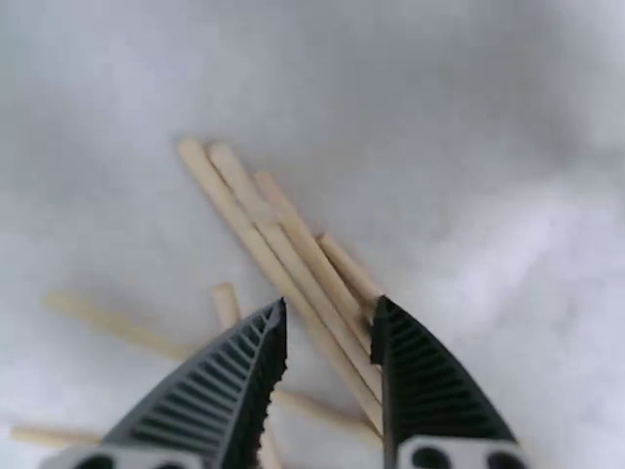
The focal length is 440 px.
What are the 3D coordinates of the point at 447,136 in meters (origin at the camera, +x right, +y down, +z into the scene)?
(0.037, -0.024, 0.115)

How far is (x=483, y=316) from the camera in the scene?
0.14 meters

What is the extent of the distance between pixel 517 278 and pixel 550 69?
0.06 m

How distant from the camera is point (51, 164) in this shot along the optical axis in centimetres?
11.7

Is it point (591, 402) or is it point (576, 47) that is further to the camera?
point (591, 402)

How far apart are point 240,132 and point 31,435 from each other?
131mm

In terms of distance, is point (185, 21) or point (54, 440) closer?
point (185, 21)

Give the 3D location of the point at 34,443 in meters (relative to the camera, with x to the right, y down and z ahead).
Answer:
(-0.094, 0.075, 0.155)

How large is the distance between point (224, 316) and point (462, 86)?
9.2cm

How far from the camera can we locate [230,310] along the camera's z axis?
135 millimetres

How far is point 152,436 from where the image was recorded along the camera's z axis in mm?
87

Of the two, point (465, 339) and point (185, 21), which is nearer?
point (185, 21)

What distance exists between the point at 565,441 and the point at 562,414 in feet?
0.04

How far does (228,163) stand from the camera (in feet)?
0.39

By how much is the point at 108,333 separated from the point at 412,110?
0.11 m

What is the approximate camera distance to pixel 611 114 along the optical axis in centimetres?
11.1

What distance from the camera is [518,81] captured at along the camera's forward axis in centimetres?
10.9

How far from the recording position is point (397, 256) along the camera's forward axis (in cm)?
13.0

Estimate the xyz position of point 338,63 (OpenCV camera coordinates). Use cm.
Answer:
(0.9, -4.0, 10.8)

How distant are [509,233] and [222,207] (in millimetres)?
81

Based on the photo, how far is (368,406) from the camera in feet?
0.49
